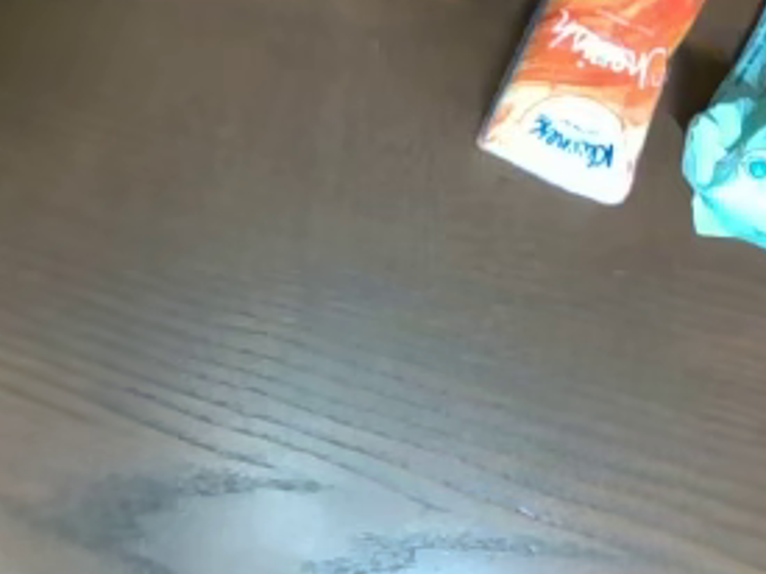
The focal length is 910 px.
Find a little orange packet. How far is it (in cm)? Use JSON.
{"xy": [619, 12], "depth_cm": 28.3}
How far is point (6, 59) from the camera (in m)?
0.339
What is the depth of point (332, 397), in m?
0.329
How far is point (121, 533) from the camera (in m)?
0.338
